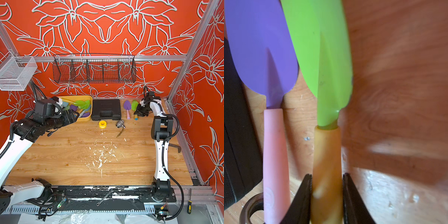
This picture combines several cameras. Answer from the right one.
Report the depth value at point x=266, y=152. About 4.7 inches.
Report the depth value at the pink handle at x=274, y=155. About 4.6 inches.
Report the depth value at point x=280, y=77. About 4.4 inches.
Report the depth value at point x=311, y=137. About 4.7 inches.
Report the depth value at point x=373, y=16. About 2.8 inches.
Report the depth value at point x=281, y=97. About 4.8 inches.
